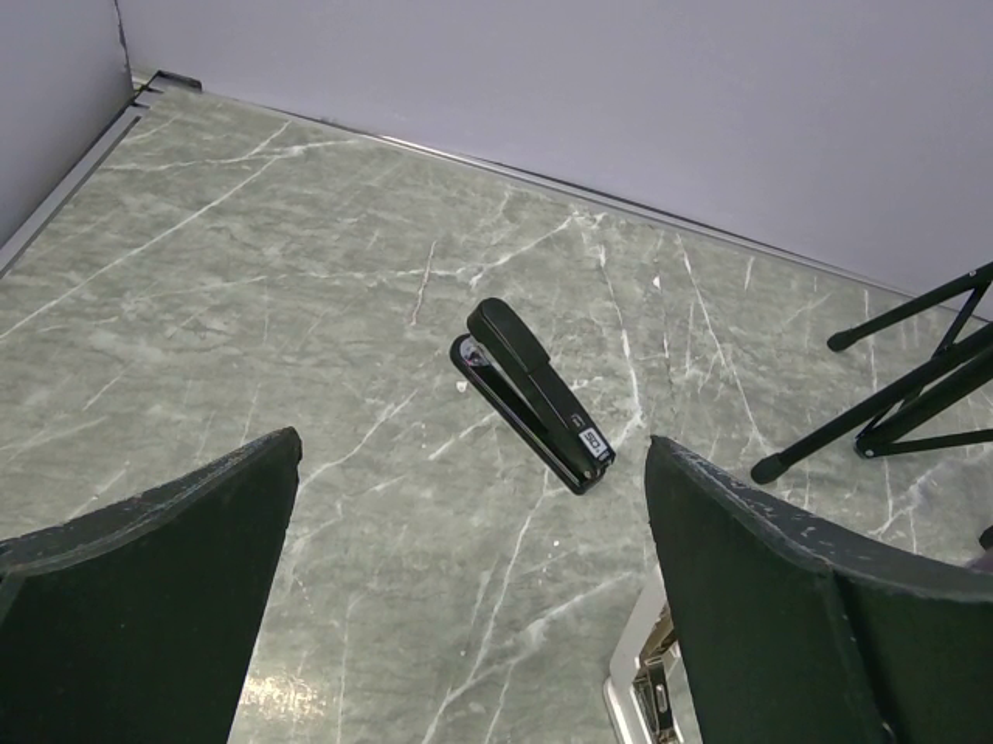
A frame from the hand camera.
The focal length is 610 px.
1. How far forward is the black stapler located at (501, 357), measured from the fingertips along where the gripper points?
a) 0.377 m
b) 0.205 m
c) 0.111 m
b
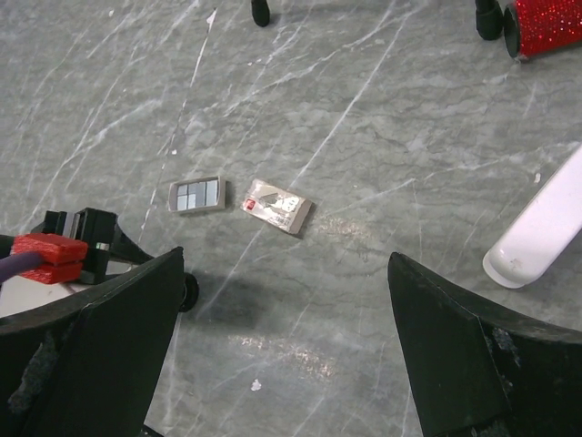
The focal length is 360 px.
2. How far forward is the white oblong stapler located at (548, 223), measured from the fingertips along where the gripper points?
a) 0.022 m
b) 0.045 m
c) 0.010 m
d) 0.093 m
b
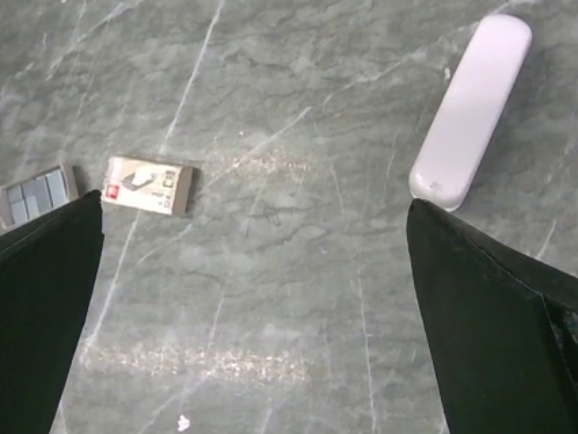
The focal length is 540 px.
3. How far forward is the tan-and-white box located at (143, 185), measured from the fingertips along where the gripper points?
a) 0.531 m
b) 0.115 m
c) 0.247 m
b
